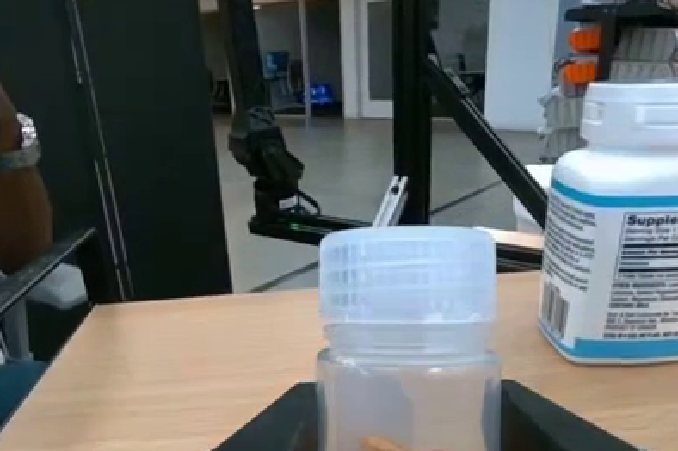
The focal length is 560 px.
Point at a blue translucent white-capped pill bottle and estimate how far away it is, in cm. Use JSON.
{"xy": [408, 362], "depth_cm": 8.7}
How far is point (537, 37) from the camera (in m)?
4.799
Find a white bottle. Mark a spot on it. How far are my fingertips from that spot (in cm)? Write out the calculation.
Where the fingertips would meet: pixel (401, 402), depth ~ 10.9 cm
White bottle: pixel (649, 191), depth ~ 14.9 cm
Forward = object depth - fingertip depth = 14.9 - 10.9 = 4.0 cm
Right of the fingertips ~ 7.1 cm
Down from the fingertips ~ -5.0 cm
Straight-line distance = sqrt(forward**2 + right**2 + down**2) = sqrt(4.0**2 + 7.1**2 + (-5.0)**2) = 9.6 cm
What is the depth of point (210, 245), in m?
2.508
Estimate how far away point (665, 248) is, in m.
0.155
